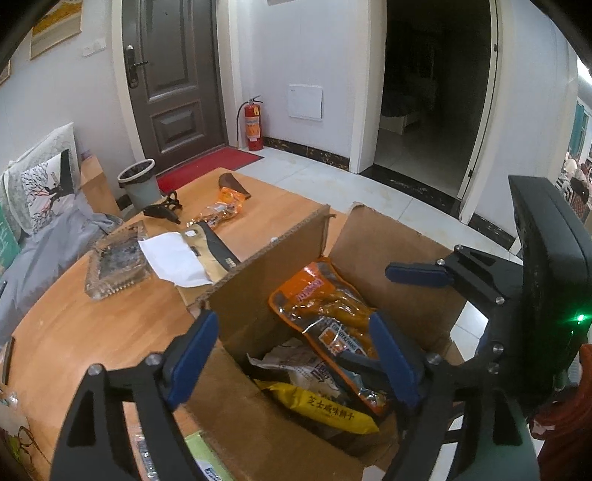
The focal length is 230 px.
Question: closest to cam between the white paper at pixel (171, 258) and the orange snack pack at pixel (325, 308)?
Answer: orange snack pack

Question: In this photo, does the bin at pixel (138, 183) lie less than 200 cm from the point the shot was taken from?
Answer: Yes.

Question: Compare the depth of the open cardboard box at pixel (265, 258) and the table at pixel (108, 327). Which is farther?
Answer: table

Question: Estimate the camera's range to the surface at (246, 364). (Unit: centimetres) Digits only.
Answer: 20.4

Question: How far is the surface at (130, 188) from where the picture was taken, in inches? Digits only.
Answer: 43.7

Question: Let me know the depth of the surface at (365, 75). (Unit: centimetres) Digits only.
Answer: 112.8

